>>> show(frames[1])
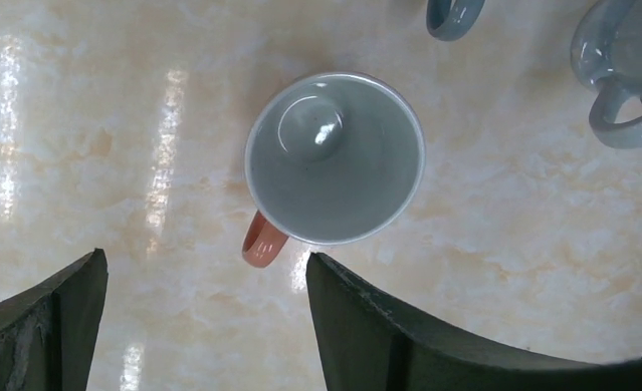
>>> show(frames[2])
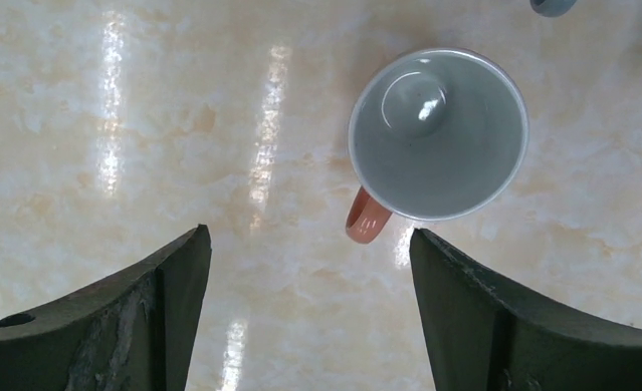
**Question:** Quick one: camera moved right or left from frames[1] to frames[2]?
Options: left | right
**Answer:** left

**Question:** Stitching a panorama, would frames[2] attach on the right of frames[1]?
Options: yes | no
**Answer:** no

